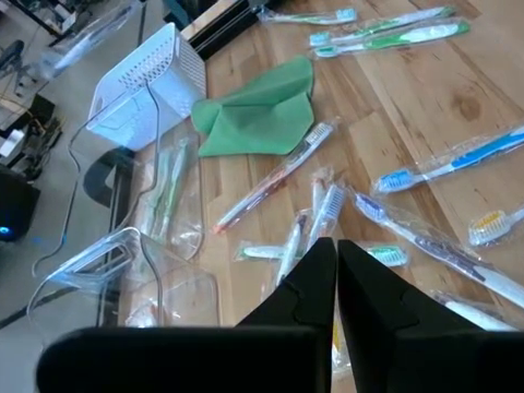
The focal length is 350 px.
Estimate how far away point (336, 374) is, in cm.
27.2
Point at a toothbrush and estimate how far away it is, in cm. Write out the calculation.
Location: (320, 132)
Opposite edges: (218, 232), (329, 124)
Apparent size = √((329 - 218)² + (232 - 124)²) = 155 px
True size ≈ 18.0 cm
Depth = focal length × true size / apparent size = 350 × 18.0 / 155 = 40.6 cm
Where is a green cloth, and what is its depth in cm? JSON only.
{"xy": [257, 120], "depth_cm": 44.7}
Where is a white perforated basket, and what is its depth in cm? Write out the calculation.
Location: (126, 98)
Opposite edges: (99, 134), (196, 53)
Apparent size = √((196 - 99)² + (134 - 53)²) = 126 px
True size ≈ 20.6 cm
Depth = focal length × true size / apparent size = 350 × 20.6 / 126 = 57.2 cm
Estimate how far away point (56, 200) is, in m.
2.904
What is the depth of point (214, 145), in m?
0.485
